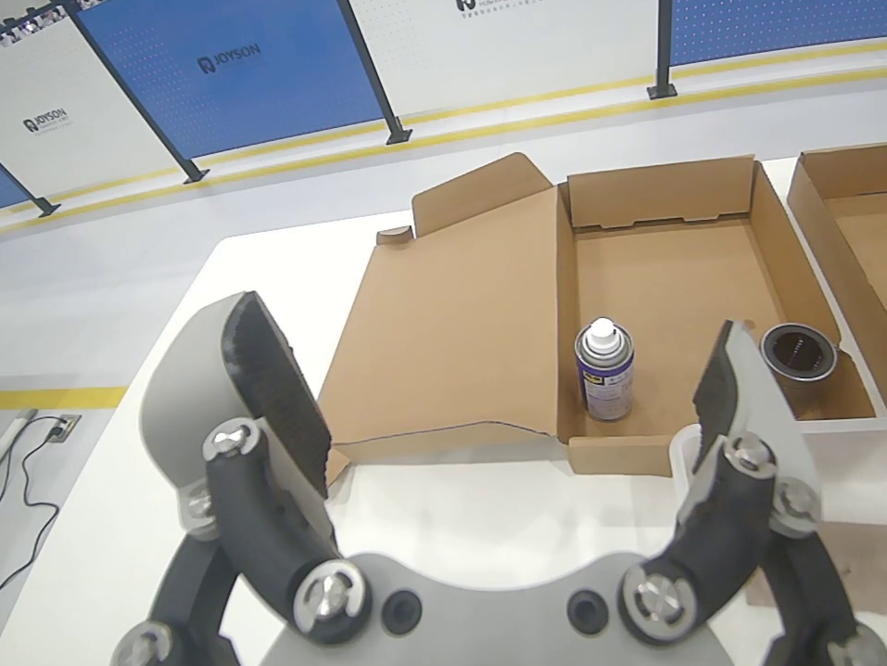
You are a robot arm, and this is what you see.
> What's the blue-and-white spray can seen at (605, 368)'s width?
It measures about 4.0 centimeters.
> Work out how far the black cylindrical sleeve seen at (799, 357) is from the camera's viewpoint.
Roughly 33.1 centimeters from the viewpoint.
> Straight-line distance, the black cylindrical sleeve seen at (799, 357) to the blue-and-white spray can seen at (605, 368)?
Just about 15.1 centimeters.
